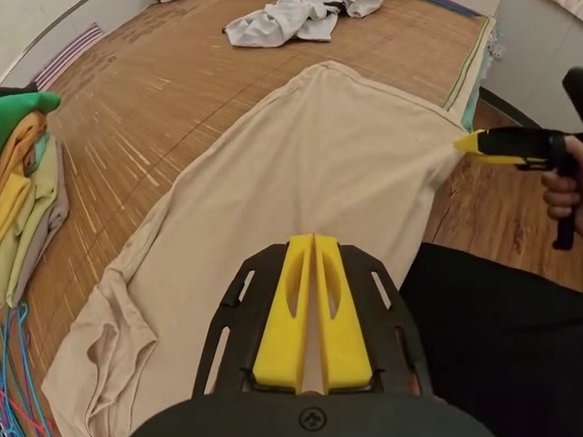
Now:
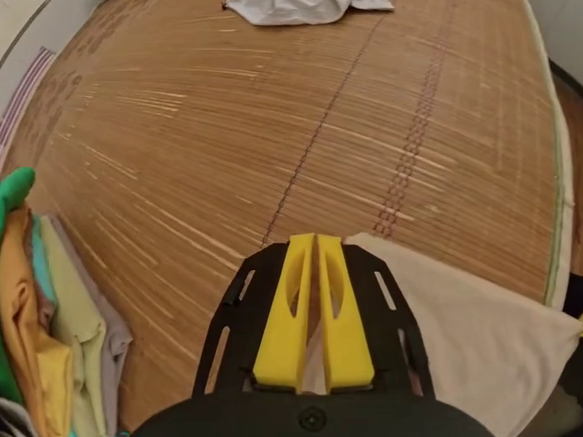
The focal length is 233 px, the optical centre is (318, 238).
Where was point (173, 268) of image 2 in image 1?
[112, 171]
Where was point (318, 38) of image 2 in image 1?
[262, 56]
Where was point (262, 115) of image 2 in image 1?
[202, 94]
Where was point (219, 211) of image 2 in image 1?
[152, 140]
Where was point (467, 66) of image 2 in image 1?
[362, 72]
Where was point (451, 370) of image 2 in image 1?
[240, 255]
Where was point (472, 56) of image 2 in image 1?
[373, 68]
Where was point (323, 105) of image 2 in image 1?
[238, 90]
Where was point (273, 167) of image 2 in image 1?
[191, 119]
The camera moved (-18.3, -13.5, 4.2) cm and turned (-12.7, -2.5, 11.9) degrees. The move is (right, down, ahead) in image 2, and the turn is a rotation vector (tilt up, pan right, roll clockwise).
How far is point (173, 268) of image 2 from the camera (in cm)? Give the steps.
Same point in image 1: (112, 171)
Lens distortion: too large to triangulate
Depth ~ 23.5 cm
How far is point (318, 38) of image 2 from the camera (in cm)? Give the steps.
Same point in image 1: (262, 56)
Lens distortion: too large to triangulate
Depth ~ 26.2 cm
